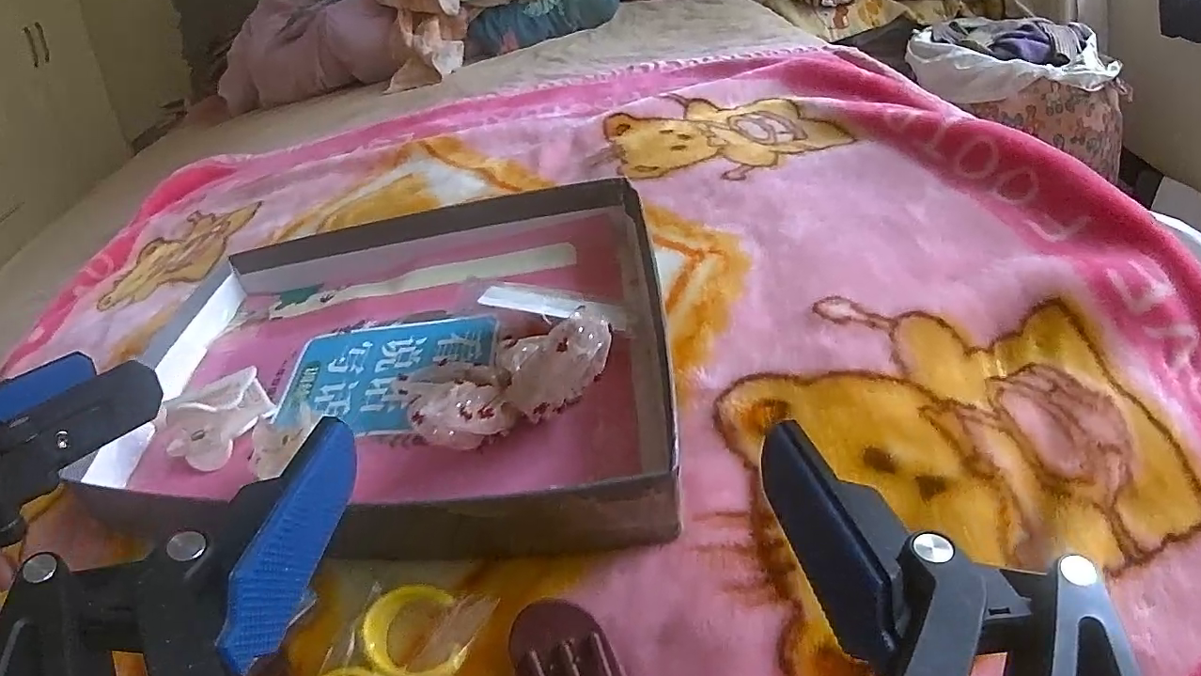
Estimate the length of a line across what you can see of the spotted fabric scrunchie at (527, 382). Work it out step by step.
Actual size ≈ 7.9 cm
Edge pixels: (412, 425), (611, 345)
Apparent size = √((611 - 412)² + (425 - 345)²) = 214 px
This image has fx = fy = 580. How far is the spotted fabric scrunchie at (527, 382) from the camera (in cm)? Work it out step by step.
Distance = focal length × actual size / apparent size = 580 × 7.9 / 214 = 21.4 cm
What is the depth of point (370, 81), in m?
1.220
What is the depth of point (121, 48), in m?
2.063
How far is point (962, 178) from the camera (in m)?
0.328
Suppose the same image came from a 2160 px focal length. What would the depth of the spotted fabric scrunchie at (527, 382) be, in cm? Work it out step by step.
Distance = focal length × actual size / apparent size = 2160 × 7.9 / 214 = 79.7 cm
